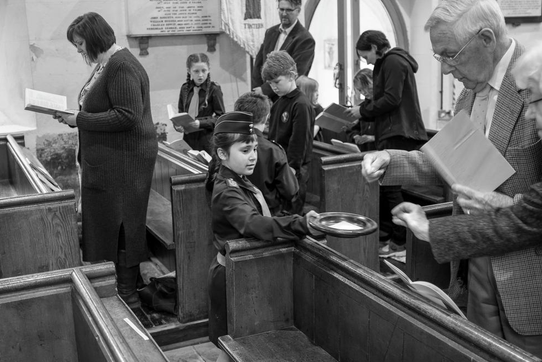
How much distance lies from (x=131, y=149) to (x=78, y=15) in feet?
7.75

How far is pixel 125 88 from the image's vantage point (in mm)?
3405

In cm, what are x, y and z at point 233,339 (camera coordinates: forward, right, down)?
(236, -13, 57)

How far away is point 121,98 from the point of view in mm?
3398

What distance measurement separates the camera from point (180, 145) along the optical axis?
15.3ft

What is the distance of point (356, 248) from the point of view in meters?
3.85

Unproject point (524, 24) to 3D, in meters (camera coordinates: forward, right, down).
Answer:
(8.31, 3.19, -1.96)

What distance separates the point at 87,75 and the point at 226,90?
4.33ft

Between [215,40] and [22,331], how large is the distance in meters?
4.36

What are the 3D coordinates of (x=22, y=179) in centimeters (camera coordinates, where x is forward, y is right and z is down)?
(429, -165, -1)

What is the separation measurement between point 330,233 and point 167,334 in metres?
1.69

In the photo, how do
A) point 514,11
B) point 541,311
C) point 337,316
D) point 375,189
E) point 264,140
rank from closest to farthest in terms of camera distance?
point 541,311 → point 337,316 → point 264,140 → point 375,189 → point 514,11

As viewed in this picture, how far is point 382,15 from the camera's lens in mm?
8143

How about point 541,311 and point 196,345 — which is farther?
point 196,345

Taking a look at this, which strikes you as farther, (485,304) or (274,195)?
(274,195)

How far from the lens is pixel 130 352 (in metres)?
1.60

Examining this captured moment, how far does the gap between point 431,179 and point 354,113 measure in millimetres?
2616

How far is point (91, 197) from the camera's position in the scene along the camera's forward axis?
11.9 ft

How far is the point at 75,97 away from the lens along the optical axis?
5563mm

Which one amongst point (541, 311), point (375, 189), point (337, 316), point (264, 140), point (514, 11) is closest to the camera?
point (541, 311)

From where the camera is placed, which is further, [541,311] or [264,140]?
[264,140]

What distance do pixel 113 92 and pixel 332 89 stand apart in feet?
18.7

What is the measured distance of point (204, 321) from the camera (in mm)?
3595
